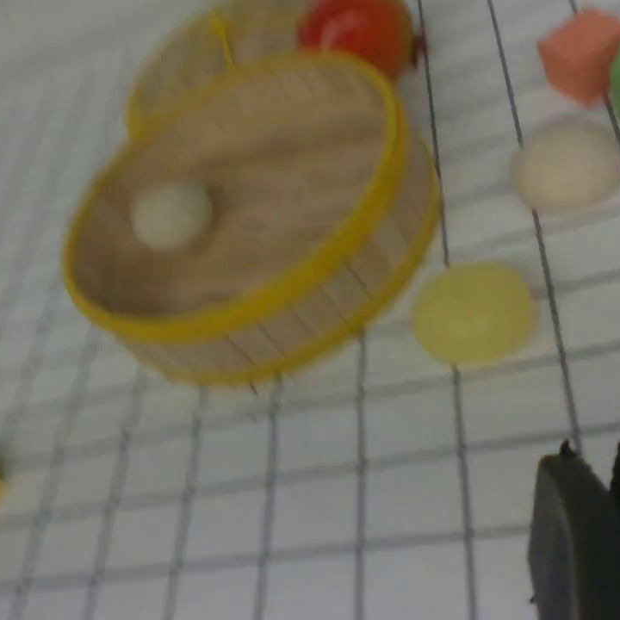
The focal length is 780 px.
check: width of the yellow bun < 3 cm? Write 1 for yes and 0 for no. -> 0
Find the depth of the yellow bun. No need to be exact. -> 35 cm
